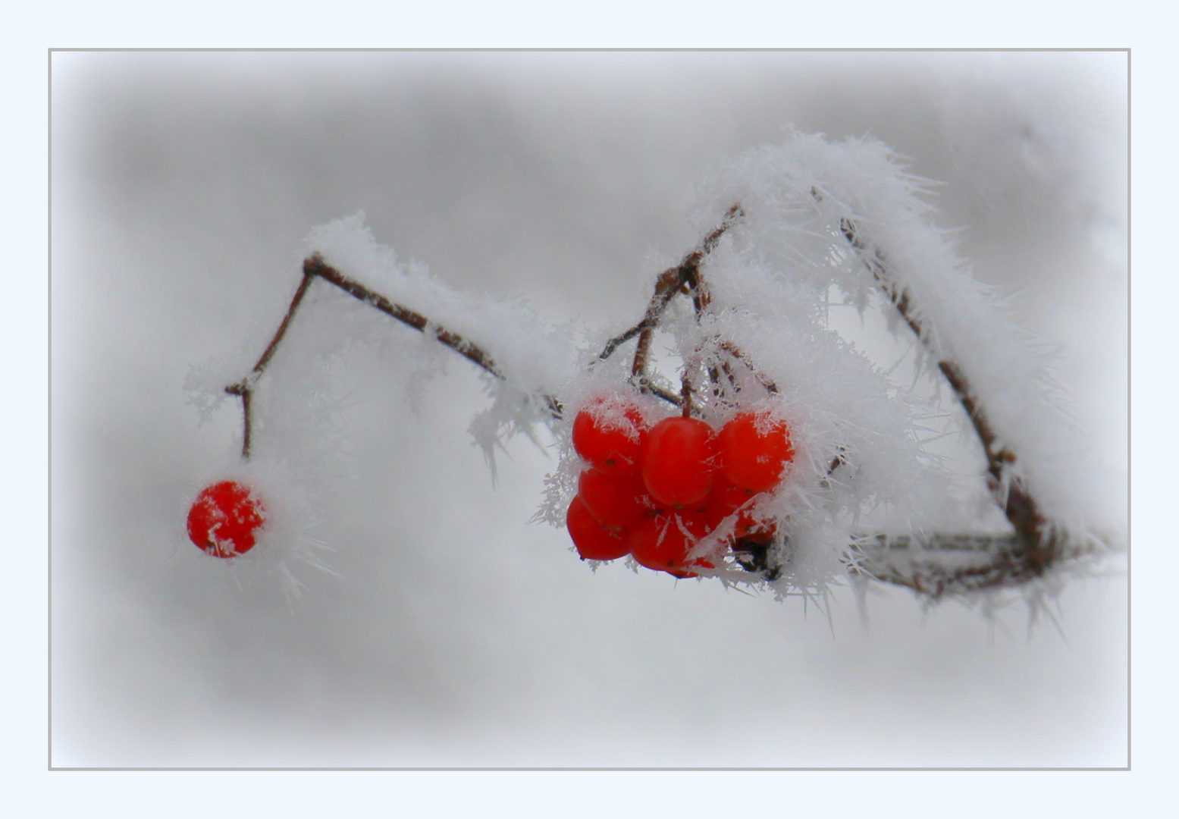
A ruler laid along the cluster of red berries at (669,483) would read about 0.02 m.
